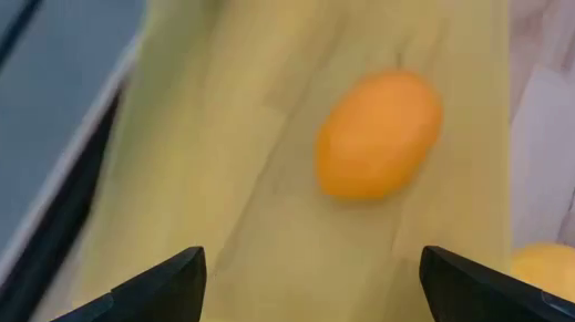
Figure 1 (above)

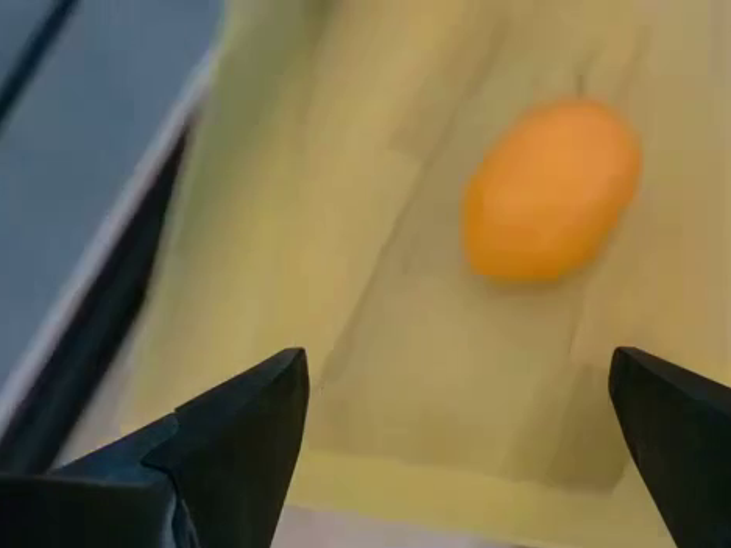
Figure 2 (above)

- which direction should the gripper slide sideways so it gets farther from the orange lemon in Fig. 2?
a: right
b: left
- b: left
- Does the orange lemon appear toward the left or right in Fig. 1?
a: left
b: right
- b: right
